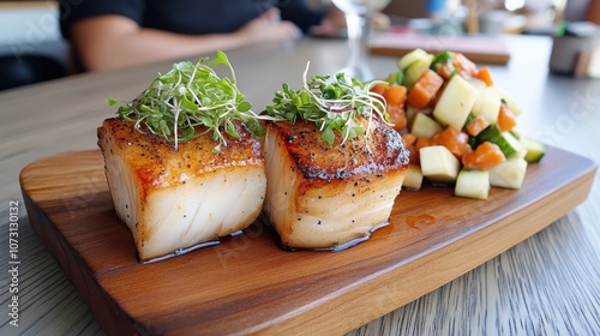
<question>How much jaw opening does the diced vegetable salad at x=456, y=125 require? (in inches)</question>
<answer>3.8 in</answer>
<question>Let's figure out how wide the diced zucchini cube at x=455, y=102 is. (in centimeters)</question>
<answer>1.7 cm</answer>
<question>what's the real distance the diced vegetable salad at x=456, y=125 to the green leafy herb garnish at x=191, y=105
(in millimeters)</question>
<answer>151 mm</answer>
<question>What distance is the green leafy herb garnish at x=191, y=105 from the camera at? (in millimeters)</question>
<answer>300 mm</answer>
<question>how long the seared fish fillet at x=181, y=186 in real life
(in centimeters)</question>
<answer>6.7 cm</answer>
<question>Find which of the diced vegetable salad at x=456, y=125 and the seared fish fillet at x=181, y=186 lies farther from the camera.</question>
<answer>the diced vegetable salad</answer>
